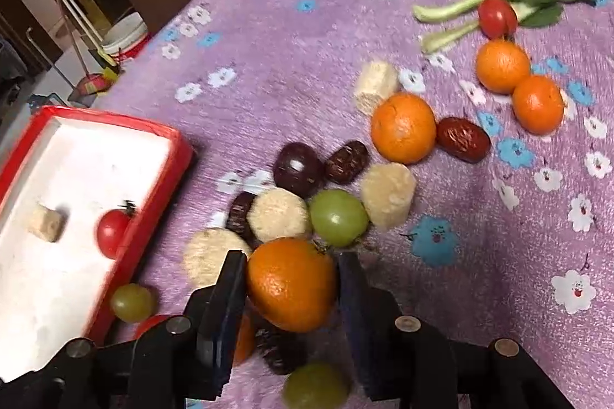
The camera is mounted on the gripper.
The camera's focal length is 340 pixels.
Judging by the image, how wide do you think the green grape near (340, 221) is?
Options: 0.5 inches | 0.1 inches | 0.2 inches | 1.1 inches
1.1 inches
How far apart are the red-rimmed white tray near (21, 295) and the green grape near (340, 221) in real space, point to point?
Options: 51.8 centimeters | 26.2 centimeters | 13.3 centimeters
26.2 centimeters
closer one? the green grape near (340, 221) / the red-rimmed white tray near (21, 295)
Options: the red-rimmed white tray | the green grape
the green grape
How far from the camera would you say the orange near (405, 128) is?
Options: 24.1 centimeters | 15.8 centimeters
15.8 centimeters
